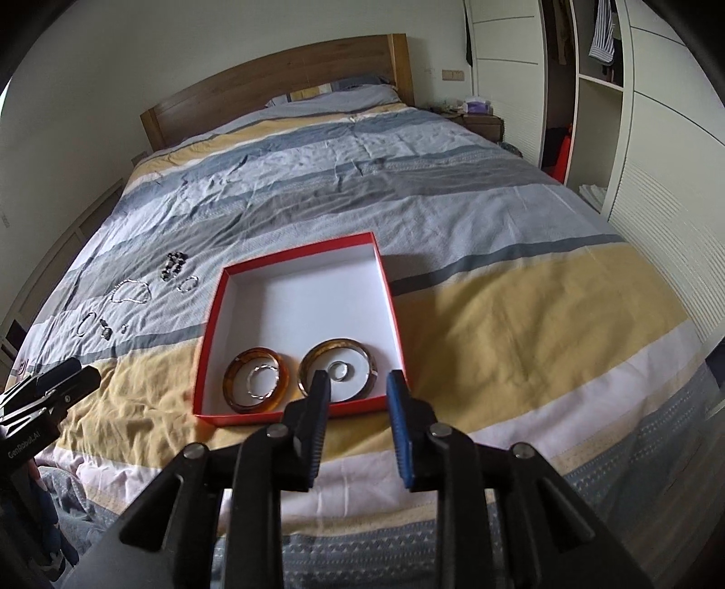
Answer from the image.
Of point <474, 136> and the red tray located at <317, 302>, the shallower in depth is the red tray located at <317, 302>.
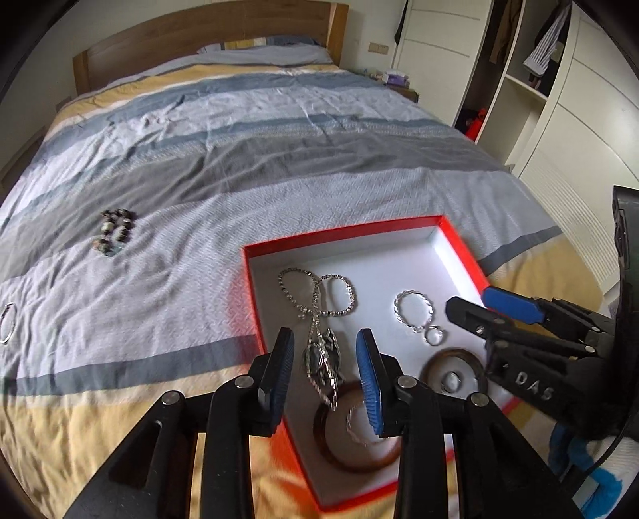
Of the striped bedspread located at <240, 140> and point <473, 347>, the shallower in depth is point <473, 347>.
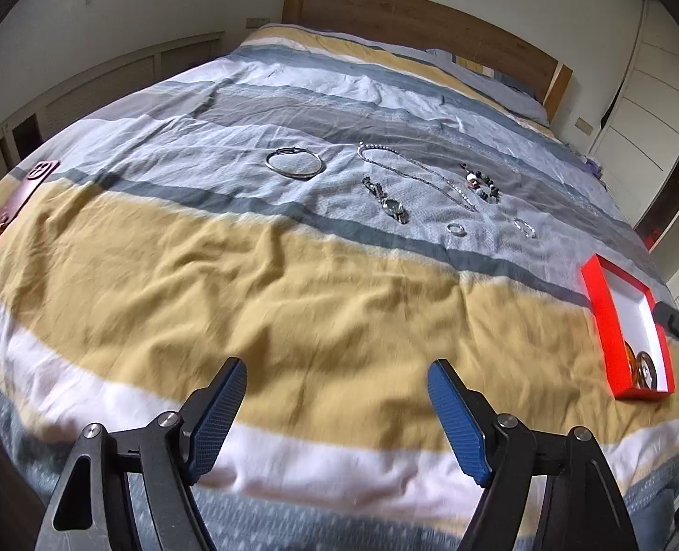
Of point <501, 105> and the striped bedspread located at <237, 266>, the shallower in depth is the striped bedspread located at <237, 266>.
